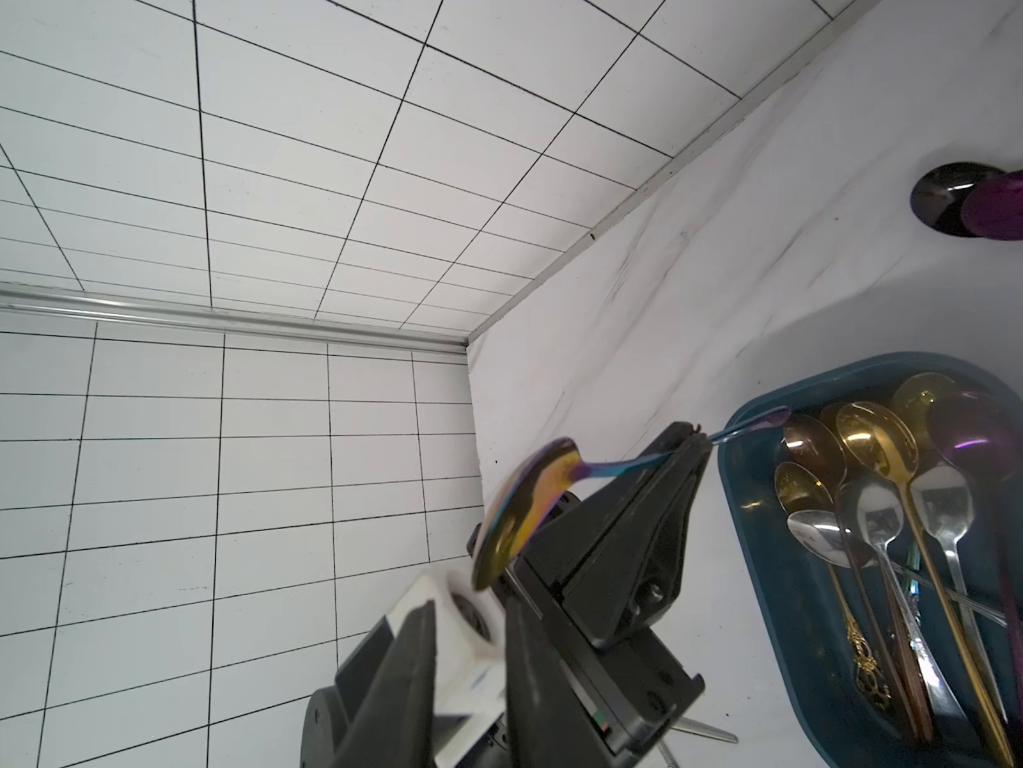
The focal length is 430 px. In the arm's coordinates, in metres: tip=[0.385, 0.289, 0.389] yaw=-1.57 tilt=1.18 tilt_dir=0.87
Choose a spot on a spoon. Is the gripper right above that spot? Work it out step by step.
Spoon: pixel (974, 430)
Where the gripper would land: (996, 528)
Gap right in the picture ≈ 0.005 m, ignoring height (the point only appears left of the landing spot because of the viewpoint)
Gap up in the picture ≈ 0.055 m
Picture right, in the arm's axes = (cos(yaw), sin(yaw)) = (cos(-1.57), sin(-1.57)) = (0.001, -1.000)
Picture up, in the arm's axes = (-sin(yaw), cos(yaw)) = (1.000, 0.001)
Move = gap right * picture right + gap up * picture up = 0.005 * (0.001, -1.000) + 0.055 * (1.000, 0.001) = (0.055, -0.005) m
Goal = tip + move = (0.385, 0.289) + (0.055, -0.005) = (0.440, 0.284) m
Distance to move = sqrt(0.055^2 + (-0.005)^2) = 0.055 m
Lined up (within 0.02 m)? 0.055 >= 0.02, so no
